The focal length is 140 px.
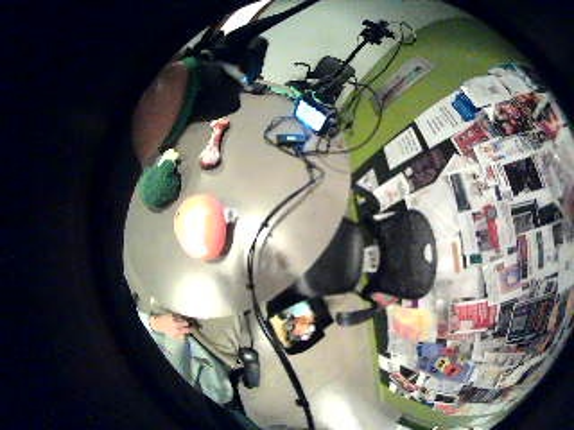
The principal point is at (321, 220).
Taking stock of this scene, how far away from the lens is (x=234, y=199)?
294 mm
